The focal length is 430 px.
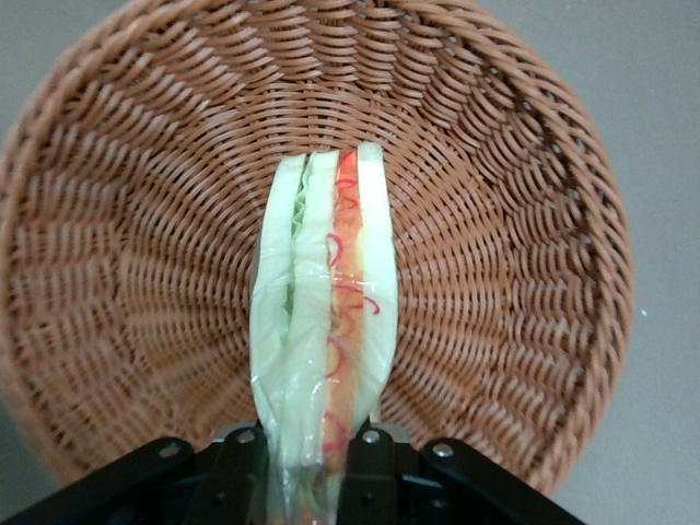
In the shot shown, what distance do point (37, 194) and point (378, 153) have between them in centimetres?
15.6

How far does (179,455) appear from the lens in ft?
0.359

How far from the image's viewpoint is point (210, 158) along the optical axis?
220mm

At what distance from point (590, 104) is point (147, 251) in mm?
255

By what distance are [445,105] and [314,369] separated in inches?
5.68

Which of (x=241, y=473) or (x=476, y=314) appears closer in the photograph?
(x=241, y=473)

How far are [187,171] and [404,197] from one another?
4.50 inches

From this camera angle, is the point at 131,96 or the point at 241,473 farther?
the point at 131,96

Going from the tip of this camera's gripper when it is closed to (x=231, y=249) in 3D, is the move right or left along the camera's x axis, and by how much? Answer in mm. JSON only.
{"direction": "left", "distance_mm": 53}

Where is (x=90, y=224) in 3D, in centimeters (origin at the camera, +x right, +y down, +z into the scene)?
(-13.5, -2.2, 21.7)

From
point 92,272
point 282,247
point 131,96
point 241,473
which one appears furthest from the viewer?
point 92,272

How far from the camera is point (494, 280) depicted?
228mm

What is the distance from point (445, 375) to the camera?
0.770 feet

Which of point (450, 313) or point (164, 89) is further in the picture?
point (450, 313)

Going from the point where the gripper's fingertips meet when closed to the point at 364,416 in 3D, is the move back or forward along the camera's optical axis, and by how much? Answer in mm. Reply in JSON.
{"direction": "back", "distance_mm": 33}

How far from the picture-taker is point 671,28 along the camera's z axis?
22.6 centimetres

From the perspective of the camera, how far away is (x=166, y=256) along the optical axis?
0.230m

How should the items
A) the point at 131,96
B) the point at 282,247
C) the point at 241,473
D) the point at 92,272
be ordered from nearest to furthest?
the point at 241,473 < the point at 282,247 < the point at 131,96 < the point at 92,272

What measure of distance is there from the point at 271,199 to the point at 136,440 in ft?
0.519

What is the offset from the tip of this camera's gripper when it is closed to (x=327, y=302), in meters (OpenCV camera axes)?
(0.004, -0.041, -0.021)

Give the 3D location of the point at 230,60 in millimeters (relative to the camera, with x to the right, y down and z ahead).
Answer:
(-58, -98, 200)

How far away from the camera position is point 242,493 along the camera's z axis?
89 mm

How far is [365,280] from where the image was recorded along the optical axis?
0.147 metres

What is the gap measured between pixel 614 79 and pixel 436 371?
7.34 inches

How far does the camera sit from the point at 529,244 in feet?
0.713

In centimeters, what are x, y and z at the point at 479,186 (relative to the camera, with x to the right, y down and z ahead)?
(6.6, -4.3, 22.2)

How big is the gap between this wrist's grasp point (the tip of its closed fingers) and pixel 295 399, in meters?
0.037
